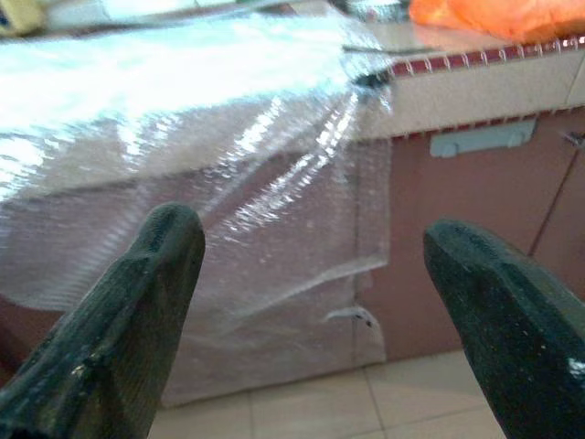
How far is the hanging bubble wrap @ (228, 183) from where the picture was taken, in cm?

about 40 centimetres

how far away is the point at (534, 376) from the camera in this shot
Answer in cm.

about 6 centimetres

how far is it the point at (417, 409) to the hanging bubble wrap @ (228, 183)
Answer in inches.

about 26 inches

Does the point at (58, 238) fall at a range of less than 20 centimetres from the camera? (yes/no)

no

